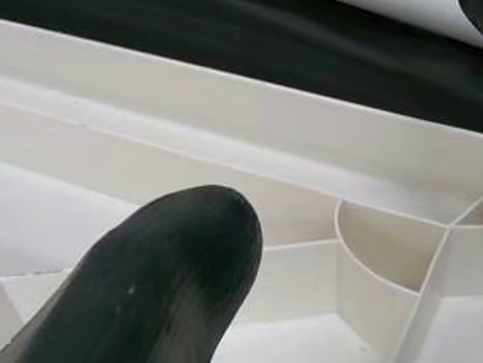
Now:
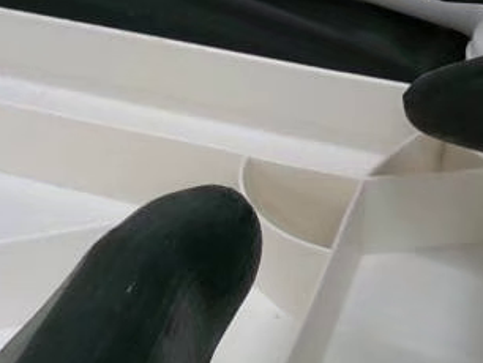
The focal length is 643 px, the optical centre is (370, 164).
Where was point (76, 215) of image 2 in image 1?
hidden
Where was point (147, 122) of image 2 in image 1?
[229, 166]
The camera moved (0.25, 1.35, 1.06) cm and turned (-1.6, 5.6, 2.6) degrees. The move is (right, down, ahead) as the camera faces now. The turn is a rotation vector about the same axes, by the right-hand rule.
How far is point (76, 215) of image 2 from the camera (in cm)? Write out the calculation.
Match in image 1: hidden, so can't triangulate
Depth ~ 24.4 cm
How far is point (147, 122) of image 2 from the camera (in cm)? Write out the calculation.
Match in image 1: (229, 166)
Lens distortion: small
Corrected for the turn = (229, 166) rotated by (1.6, -5.6, -2.6) degrees = (161, 156)
Shift in y = 156 - 122 = 34 px
Pixels from centre = 156 - 164 = -8 px
Depth = (focal length * move down - pixels from centre * move ahead) / shift = (643 * 1.35 - (-8) * 1.06) / 34 = (868.05 - (-8.48)) / 34 = 876.53 / 34 = 25.8 cm
